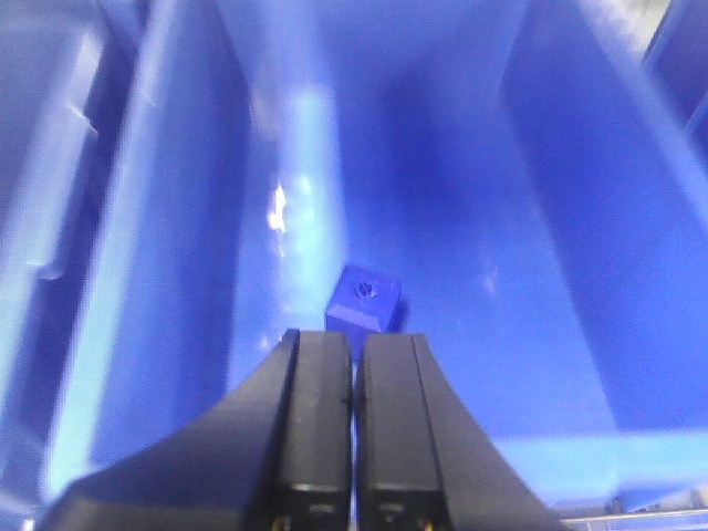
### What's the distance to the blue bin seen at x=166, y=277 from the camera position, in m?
Approximately 0.346 m.

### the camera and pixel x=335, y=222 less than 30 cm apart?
No.

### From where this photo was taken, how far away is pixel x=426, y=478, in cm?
7.1 cm or so.

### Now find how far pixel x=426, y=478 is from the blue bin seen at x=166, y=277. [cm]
Approximately 30.1 cm.

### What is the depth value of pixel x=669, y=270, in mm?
Maybe 346 mm.

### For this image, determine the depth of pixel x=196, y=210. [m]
I'd estimate 0.428 m.

